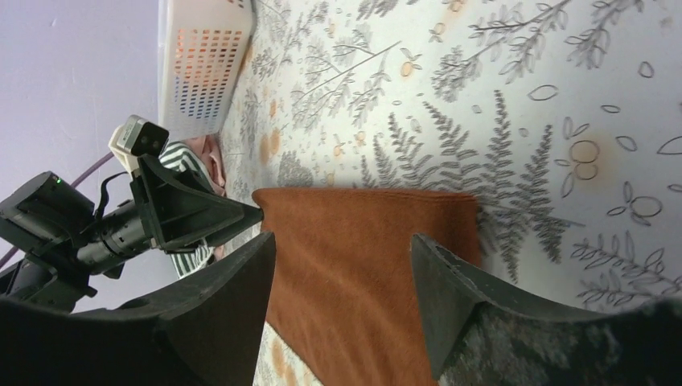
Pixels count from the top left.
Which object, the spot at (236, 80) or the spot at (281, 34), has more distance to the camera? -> spot at (236, 80)
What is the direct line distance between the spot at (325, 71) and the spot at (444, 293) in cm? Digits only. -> 22.9
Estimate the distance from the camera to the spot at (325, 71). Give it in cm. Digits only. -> 28.3
